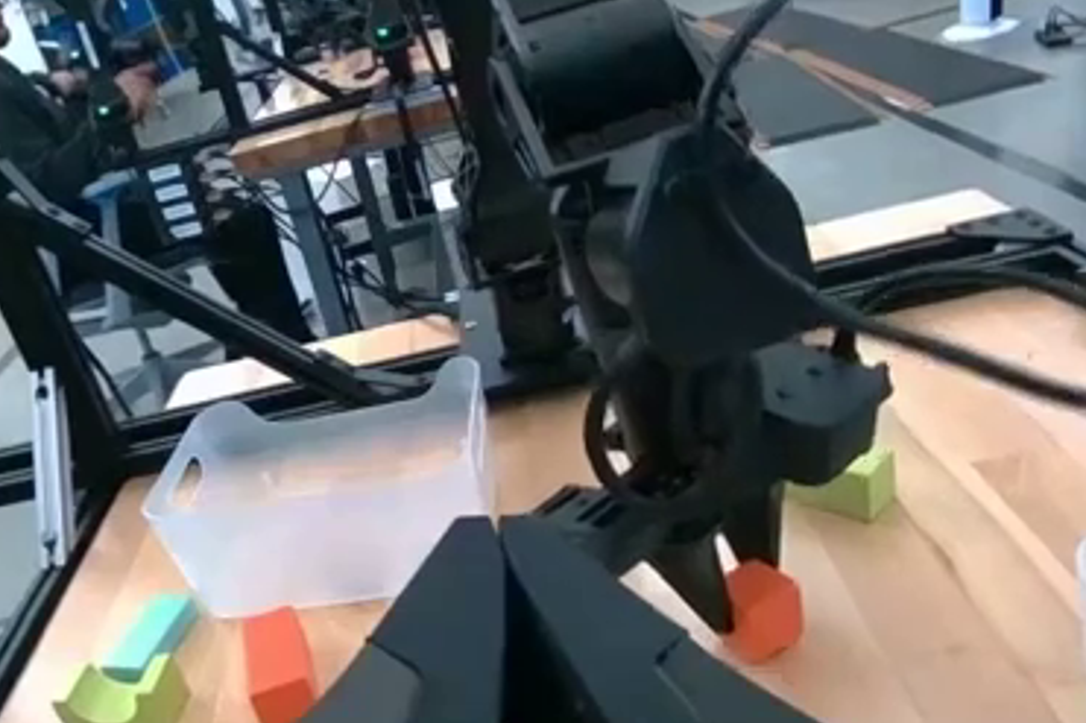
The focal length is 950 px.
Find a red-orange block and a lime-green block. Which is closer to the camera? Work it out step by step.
Red-orange block: at (765, 595), depth ≈ 42.3 cm
Lime-green block: at (109, 709), depth ≈ 49.8 cm
Depths: 42.3 < 49.8
Closer: red-orange block
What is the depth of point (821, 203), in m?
3.119
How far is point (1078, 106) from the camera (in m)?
3.288
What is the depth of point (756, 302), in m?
0.311
